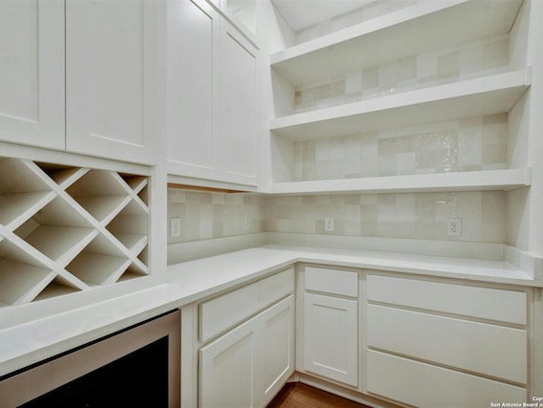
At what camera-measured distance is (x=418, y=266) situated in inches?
59.1

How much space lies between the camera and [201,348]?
104cm

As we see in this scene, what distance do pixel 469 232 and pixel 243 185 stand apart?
1.52 meters

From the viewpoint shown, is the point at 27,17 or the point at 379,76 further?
the point at 379,76

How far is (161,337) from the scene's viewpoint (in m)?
0.88

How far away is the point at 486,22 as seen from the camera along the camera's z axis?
1619 mm

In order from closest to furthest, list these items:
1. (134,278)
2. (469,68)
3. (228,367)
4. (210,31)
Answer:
(134,278)
(228,367)
(210,31)
(469,68)

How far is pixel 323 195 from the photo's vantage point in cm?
228

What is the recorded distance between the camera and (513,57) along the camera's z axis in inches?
63.4

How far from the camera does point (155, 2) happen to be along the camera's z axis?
1.03 meters

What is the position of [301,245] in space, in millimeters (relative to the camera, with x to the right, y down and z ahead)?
(258, 361, 2352)

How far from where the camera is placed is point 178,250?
5.28 feet

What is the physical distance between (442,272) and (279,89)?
1751 mm

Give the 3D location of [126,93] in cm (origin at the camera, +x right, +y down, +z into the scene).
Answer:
(-51, -39, 94)

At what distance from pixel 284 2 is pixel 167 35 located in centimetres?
136

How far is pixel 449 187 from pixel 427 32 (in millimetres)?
998

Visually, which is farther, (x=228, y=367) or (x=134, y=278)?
(x=228, y=367)

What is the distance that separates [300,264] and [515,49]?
1.80 m

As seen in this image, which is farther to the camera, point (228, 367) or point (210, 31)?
point (210, 31)

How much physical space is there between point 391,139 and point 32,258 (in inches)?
84.5

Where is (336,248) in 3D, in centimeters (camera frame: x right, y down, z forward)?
(52, 36, 216)

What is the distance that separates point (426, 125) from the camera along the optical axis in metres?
1.93

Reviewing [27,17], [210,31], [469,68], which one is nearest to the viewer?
[27,17]
